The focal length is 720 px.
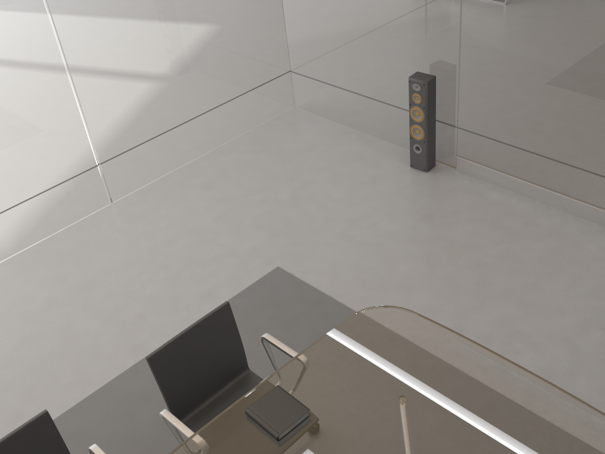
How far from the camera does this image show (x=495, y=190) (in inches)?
193

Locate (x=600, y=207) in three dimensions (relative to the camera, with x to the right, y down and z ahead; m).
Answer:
(1.86, -0.12, 4.42)

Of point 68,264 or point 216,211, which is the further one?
point 216,211

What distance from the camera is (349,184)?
517cm

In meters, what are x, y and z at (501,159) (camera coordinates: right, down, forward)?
(1.35, -0.45, 4.82)

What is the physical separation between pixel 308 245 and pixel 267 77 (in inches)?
74.2

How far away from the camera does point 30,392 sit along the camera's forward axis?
3847mm

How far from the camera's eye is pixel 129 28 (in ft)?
16.0

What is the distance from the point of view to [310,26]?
18.4 ft

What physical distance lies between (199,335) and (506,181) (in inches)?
108

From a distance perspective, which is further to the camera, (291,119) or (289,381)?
(291,119)

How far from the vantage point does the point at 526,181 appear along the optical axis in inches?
187

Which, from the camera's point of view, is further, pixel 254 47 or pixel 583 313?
pixel 254 47

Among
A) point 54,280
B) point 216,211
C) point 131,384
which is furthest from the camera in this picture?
point 216,211

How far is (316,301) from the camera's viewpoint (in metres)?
4.18

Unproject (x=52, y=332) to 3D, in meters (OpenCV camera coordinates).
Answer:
(-1.45, 0.61, 4.22)

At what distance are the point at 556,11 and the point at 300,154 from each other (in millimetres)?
2219

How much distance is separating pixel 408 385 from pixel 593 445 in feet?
2.20

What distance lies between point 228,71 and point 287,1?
72 cm

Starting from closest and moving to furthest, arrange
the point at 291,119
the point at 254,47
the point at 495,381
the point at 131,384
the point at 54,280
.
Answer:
the point at 495,381 → the point at 131,384 → the point at 54,280 → the point at 254,47 → the point at 291,119

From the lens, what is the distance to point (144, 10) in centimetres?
492

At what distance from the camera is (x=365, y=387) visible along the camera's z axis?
267cm

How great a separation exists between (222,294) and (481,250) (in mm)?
1610
